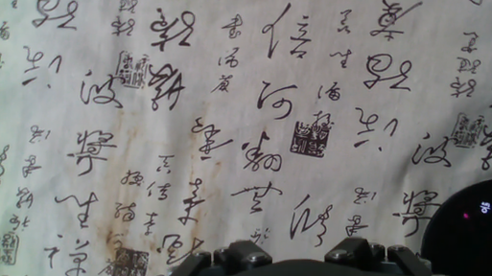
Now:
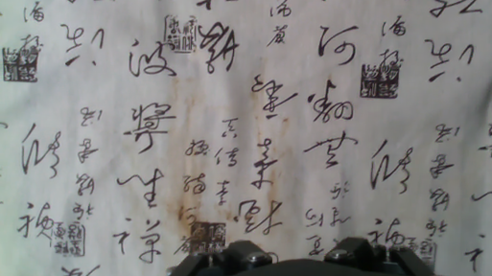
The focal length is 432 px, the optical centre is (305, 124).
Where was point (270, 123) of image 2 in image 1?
[204, 164]
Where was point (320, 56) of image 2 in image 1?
[259, 108]
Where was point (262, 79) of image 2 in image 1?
[202, 121]
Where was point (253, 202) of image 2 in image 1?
[177, 237]
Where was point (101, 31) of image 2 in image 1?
[59, 57]
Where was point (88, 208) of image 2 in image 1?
[25, 220]
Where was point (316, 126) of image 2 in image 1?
[246, 173]
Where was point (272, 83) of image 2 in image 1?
[211, 127]
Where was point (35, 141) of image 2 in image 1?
out of view
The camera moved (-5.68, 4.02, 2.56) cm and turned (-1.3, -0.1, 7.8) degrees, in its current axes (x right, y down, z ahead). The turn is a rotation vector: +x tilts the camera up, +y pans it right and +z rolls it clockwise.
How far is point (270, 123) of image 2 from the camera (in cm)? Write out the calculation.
Same point in image 1: (204, 164)
Lens distortion: small
With the camera's turn undone = (204, 164) rotated by (1.3, 0.1, -7.8) degrees = (211, 167)
Shift in x = 211 − 270 = -59 px
Pixels from centre = 211 − 305 = -94 px
Depth = (focal length × move right − pixels from centre × move ahead) / shift = (432 × (-5.68) − (-94) × 2.56) / (-59) = (-2453.76 − (-240.64)) / (-59) = -2213.12 / (-59) = 37.5 cm
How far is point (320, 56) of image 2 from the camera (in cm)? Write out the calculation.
Same point in image 1: (259, 108)
Lens distortion: small
With the camera's turn undone = (259, 108) rotated by (1.3, 0.1, -7.8) degrees = (257, 105)
Shift in x = 257 − 320 = -63 px
Pixels from centre = 257 − 305 = -48 px
Depth = (focal length × move right − pixels from centre × move ahead) / shift = (432 × (-5.68) − (-48) × 2.56) / (-63) = (-2453.76 − (-122.88)) / (-63) = -2330.88 / (-63) = 37.0 cm
